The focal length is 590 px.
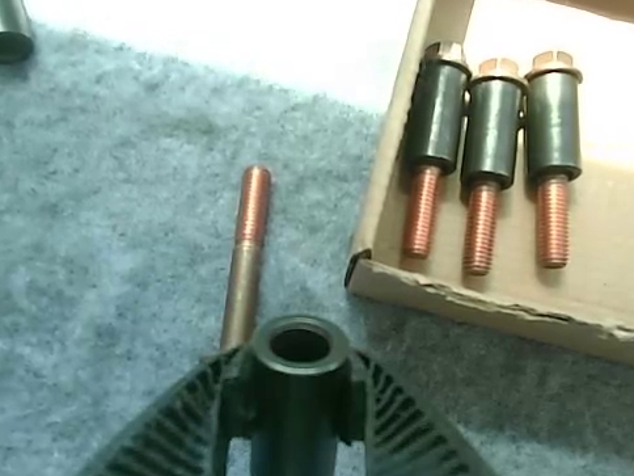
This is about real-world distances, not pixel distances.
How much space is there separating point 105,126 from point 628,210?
187 millimetres

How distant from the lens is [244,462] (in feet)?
0.591

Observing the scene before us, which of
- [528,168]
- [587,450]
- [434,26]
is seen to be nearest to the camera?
[587,450]

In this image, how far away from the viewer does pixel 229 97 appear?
21.6 centimetres

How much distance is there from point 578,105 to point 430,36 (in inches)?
2.37

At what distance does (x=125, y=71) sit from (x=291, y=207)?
0.260 ft

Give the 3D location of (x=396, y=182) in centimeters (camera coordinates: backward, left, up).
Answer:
(-20.6, -2.8, 1.9)

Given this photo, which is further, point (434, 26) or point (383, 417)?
point (434, 26)

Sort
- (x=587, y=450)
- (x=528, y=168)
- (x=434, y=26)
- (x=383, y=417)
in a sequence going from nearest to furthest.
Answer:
(x=383, y=417)
(x=587, y=450)
(x=528, y=168)
(x=434, y=26)

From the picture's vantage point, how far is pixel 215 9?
22.7cm

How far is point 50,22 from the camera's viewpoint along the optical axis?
22.2 centimetres

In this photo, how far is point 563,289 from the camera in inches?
7.86

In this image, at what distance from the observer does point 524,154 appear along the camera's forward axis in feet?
0.696

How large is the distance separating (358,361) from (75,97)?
15.1 cm

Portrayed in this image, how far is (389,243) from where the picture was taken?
7.88 inches

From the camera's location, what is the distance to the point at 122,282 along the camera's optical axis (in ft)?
0.639

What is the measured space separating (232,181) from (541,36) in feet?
0.429

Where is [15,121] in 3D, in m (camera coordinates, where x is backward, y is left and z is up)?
(-0.210, 0.105, 0.040)

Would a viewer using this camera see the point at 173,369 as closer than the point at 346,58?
Yes

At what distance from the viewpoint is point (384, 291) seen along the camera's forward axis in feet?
0.579

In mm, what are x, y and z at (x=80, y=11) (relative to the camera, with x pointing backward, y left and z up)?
(-224, 88, 84)

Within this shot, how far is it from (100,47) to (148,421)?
0.543 feet

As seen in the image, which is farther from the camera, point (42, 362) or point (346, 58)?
point (346, 58)
